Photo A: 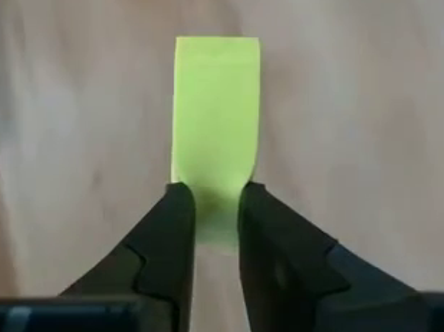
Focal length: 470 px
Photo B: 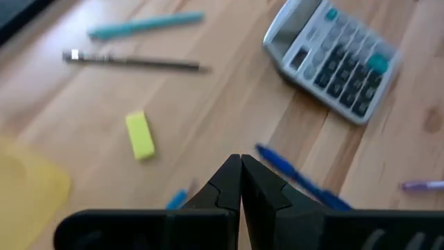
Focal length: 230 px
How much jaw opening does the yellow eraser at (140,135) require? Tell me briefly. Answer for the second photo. Just about 0.022m.
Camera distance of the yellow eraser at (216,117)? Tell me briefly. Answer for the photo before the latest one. 0.103m.
